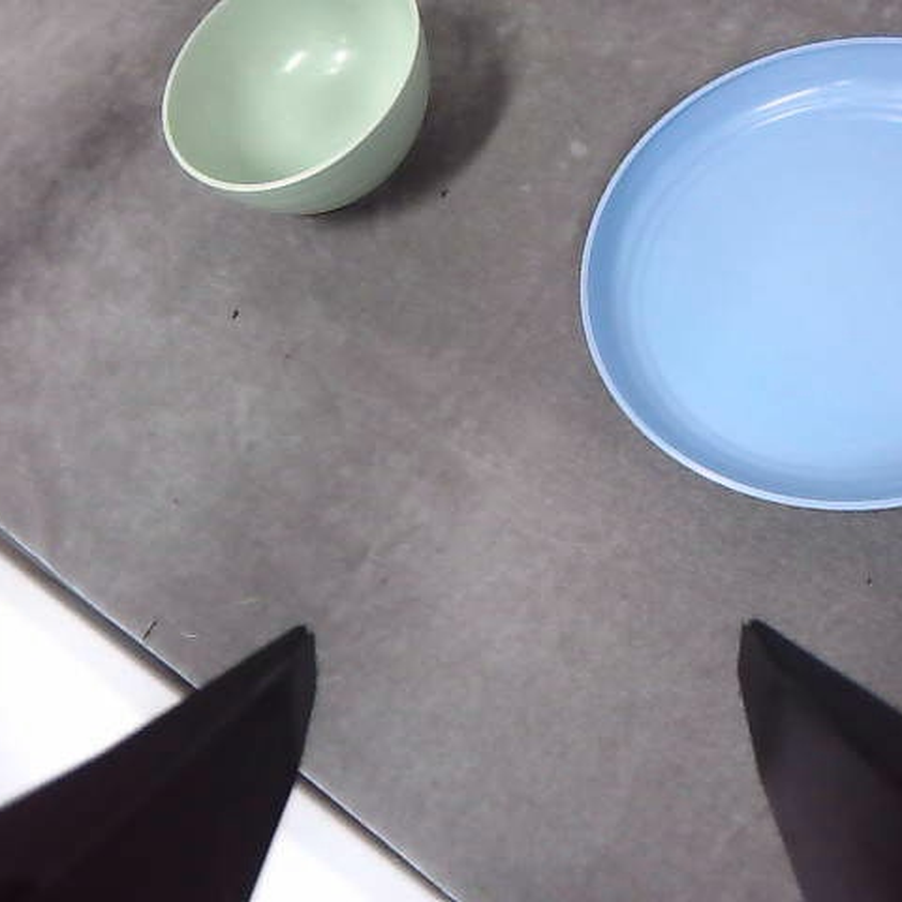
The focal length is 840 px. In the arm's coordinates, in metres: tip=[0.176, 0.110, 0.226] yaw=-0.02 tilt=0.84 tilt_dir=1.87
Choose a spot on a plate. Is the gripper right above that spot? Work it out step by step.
Plate: at (850, 271)
Going straight down, the gripper lands at: (712, 752)
Offset right in the picture ≈ 0.069 m
Offset up in the picture ≈ 0.182 m
Picture right, in the arm's axes = (cos(yaw), sin(yaw)) = (cos(-0.02), sin(-0.02)) = (1.000, -0.020)
Picture up, in the arm's axes = (-sin(yaw), cos(yaw)) = (0.020, 1.000)
Move = offset right × picture right + offset up × picture up = 0.069 × (1.000, -0.020) + 0.182 × (0.020, 1.000) = (0.073, 0.181) m
Target = tip + move = (0.176, 0.110) + (0.073, 0.181) = (0.249, 0.291) m
Length of the move = √(0.073² + 0.181²) = 0.195 m
Lined up (within 0.02 m)? 0.195 ≥ 0.02, so no
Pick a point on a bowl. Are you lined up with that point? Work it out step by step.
Bowl: at (297, 98)
Going straight down, the gripper lands at: (712, 752)
Offset right in the picture ≈ -0.188 m
Offset up in the picture ≈ 0.327 m
Picture right, in the arm's axes = (cos(yaw), sin(yaw)) = (cos(-0.02), sin(-0.02)) = (1.000, -0.020)
Picture up, in the arm's axes = (-sin(yaw), cos(yaw)) = (0.020, 1.000)
Move = offset right × picture right + offset up × picture up = -0.188 × (1.000, -0.020) + 0.327 × (0.020, 1.000) = (-0.181, 0.331) m
Target = tip + move = (0.176, 0.110) + (-0.181, 0.331) = (-0.005, 0.441) m
Length of the move = √((-0.181)² + 0.331²) = 0.377 m
Lined up (within 0.02 m)? 0.377 ≥ 0.02, so no
